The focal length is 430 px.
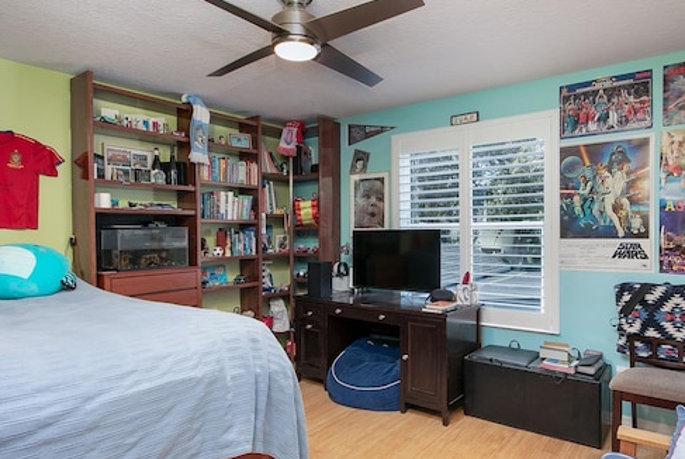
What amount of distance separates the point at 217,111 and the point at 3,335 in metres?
2.86

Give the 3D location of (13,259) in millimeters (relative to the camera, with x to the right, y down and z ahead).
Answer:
(-1805, 169, 2533)

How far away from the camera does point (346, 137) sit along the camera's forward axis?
14.6ft

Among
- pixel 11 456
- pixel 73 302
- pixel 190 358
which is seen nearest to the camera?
pixel 11 456

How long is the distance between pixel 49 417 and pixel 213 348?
0.52 metres

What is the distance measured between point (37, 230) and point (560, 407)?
3757 mm

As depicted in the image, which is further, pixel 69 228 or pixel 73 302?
pixel 69 228

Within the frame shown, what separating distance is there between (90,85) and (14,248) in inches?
49.2

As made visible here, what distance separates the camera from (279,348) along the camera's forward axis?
5.86 feet

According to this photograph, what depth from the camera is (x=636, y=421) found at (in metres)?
2.57

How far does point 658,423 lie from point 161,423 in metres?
3.04

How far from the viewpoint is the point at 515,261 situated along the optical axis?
3.32 meters

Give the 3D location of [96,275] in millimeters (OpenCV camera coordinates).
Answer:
(-1727, 325, 3195)

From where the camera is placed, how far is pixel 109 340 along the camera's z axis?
1533 mm

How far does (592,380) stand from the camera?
8.51ft

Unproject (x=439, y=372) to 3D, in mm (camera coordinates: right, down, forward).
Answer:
(705, 1028, 3034)

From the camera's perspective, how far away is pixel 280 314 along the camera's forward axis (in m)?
4.35

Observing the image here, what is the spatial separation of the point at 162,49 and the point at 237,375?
2.18 metres

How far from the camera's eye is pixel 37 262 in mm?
2592

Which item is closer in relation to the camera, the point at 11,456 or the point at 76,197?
the point at 11,456

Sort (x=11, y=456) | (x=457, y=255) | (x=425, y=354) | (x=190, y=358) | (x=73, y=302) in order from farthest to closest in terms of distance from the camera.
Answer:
(x=457, y=255), (x=425, y=354), (x=73, y=302), (x=190, y=358), (x=11, y=456)

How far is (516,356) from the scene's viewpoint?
9.99ft

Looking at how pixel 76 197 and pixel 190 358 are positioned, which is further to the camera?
pixel 76 197
